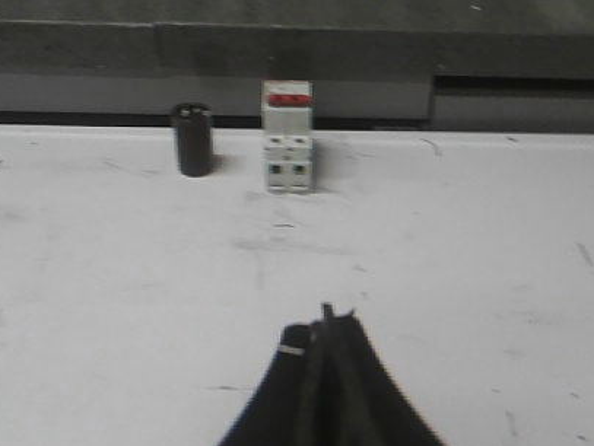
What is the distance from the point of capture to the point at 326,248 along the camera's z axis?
495 mm

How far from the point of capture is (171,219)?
519 mm

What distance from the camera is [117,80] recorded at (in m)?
0.600

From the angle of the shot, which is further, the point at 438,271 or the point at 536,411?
the point at 438,271

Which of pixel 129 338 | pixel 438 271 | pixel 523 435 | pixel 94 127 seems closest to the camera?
pixel 523 435

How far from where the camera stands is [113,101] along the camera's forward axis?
2.011 feet

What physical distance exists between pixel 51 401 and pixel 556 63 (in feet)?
1.438

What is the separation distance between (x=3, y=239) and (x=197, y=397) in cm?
19.7

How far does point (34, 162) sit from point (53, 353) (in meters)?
0.208

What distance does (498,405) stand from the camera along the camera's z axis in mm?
393

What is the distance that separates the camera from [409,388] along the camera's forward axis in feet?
1.316

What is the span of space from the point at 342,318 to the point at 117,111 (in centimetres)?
54.3

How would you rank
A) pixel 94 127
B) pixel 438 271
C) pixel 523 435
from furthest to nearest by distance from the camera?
1. pixel 94 127
2. pixel 438 271
3. pixel 523 435

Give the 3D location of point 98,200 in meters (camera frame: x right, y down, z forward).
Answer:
(-0.146, -0.017, 0.535)

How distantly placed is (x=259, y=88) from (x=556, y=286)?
0.289 metres

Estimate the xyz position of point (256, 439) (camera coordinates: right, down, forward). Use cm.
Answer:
(-0.4, 2.4, 8.1)

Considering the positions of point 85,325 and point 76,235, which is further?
point 76,235

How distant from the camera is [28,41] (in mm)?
565

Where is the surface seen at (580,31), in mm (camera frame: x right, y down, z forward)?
(222, -150, 554)

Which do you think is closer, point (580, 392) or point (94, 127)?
point (580, 392)

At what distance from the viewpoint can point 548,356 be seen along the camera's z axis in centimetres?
42.1

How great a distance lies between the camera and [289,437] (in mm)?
81

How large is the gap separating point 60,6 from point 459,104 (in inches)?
13.36
